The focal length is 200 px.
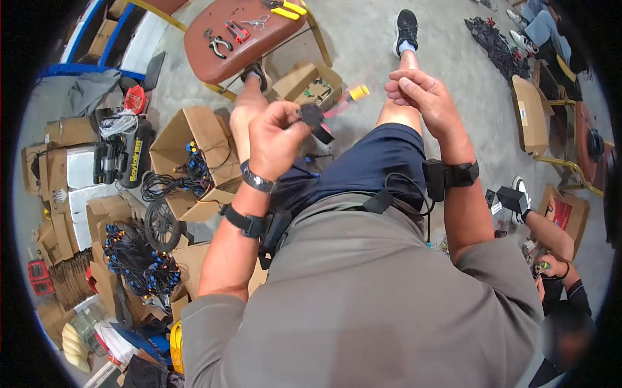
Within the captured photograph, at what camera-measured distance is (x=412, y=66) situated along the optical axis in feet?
1.794

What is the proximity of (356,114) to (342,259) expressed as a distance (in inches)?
29.59

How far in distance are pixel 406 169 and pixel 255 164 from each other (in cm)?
31.4

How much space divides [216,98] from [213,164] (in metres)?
0.545

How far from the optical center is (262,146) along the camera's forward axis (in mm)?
252

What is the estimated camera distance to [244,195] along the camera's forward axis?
0.276 metres

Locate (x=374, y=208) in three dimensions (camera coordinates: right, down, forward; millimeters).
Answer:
(99, 20, 327)

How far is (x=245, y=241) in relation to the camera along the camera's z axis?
28.6 centimetres

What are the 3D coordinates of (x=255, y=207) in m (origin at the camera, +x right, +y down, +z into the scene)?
(-0.088, 0.015, 0.281)

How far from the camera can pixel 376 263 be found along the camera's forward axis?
0.192 metres

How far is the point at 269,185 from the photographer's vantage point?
0.907 feet

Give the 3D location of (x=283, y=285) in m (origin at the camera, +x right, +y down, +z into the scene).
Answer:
(-0.037, 0.100, 0.208)

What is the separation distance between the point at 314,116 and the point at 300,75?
609 millimetres

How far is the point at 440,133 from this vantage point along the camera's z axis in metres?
0.251

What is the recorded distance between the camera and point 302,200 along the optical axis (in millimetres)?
435

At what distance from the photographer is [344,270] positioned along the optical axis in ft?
0.641
